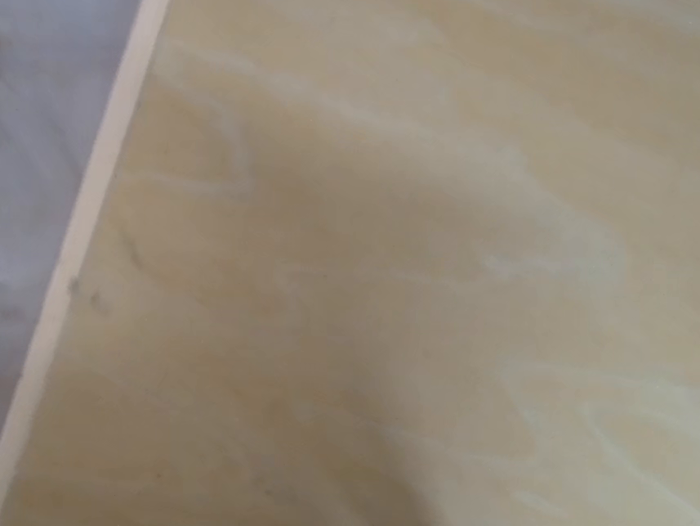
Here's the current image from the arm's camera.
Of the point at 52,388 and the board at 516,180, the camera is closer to the point at 52,388.
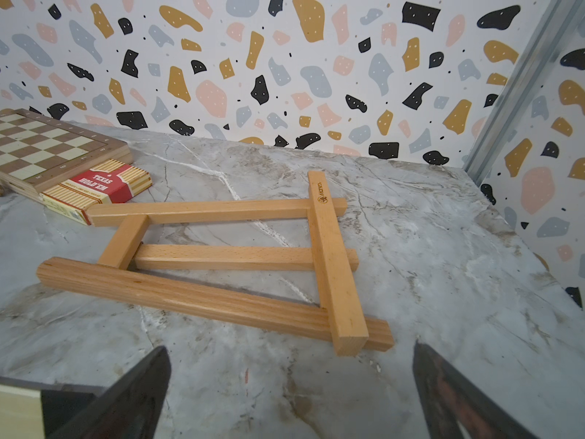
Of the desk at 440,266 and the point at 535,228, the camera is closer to the desk at 440,266.
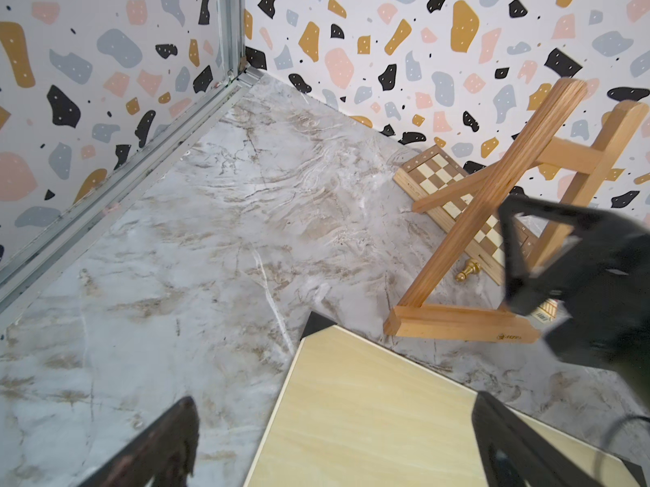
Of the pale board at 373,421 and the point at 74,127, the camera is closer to the pale board at 373,421.
